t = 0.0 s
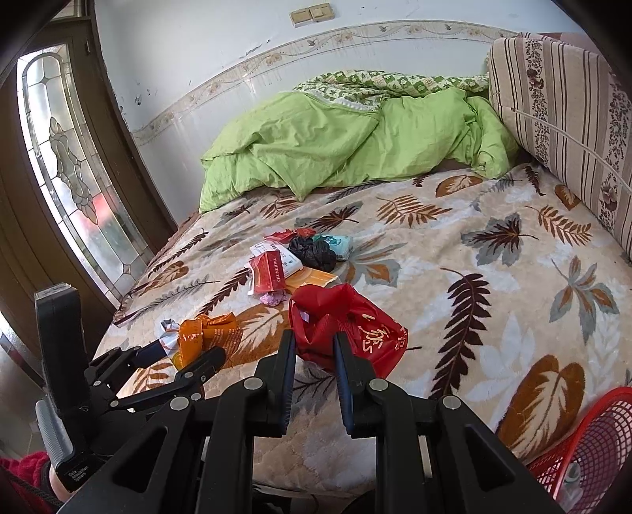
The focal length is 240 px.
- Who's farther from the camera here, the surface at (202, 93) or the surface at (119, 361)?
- the surface at (202, 93)
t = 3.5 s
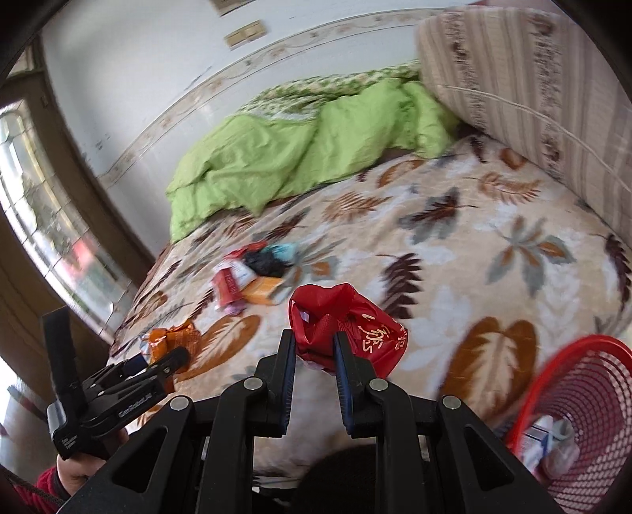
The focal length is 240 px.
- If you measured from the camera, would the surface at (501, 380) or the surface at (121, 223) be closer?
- the surface at (501, 380)
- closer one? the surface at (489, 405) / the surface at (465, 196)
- the surface at (489, 405)
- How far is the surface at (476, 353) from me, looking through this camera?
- 19.3 centimetres
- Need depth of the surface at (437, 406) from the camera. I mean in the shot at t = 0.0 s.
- 6.5 centimetres
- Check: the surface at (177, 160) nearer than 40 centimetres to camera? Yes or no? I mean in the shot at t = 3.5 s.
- no
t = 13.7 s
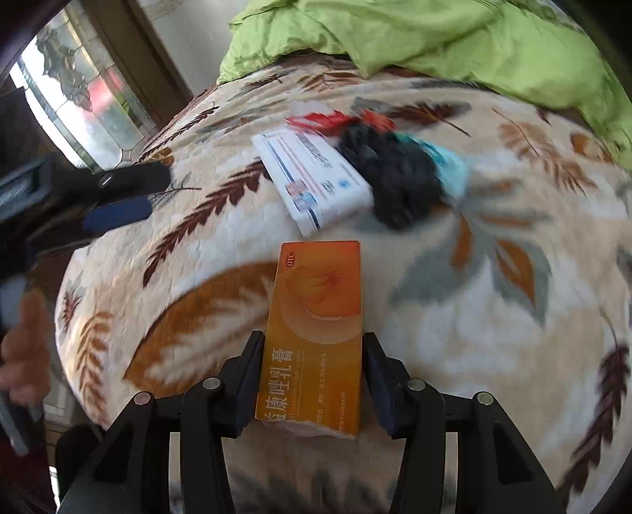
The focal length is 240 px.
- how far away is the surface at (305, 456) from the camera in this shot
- 10.0 centimetres
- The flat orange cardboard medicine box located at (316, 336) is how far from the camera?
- 10.8 centimetres
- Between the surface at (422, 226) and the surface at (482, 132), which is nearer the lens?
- the surface at (422, 226)
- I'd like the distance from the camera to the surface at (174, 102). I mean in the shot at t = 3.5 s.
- 77.0 centimetres
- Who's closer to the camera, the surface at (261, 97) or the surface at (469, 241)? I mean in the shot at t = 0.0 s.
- the surface at (469, 241)
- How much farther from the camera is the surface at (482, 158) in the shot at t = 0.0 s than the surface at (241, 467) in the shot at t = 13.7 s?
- 37.2 centimetres
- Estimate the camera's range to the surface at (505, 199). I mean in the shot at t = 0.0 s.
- 38.5 centimetres
